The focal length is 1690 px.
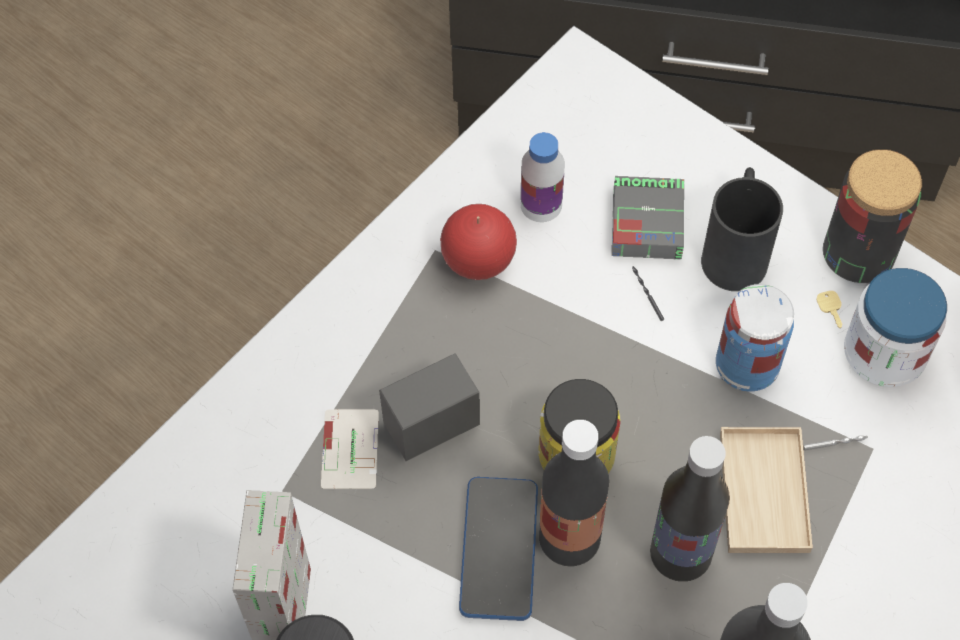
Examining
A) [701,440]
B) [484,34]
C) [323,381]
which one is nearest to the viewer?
[701,440]

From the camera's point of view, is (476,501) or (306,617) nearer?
(306,617)

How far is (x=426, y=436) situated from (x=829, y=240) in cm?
46.9

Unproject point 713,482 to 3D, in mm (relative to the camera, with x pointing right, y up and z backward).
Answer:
(200, -139, -1453)

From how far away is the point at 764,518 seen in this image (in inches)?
64.73

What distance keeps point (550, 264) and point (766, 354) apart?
26.9cm

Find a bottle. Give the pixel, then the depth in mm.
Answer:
(573, 498), 1494 mm

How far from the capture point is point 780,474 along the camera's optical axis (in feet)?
5.467

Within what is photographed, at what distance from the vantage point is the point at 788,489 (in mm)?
1659

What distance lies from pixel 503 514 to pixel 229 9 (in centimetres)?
176.7

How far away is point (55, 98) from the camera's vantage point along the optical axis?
306.1 cm

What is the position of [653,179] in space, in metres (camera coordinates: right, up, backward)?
(0.185, 0.150, -1.808)

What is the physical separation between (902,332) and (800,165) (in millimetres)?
1304

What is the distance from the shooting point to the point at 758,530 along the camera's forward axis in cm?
163.8

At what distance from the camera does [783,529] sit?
1.638 m

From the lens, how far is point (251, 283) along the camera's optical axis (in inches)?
113.00

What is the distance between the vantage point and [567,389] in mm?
1606

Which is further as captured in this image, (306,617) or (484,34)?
(484,34)
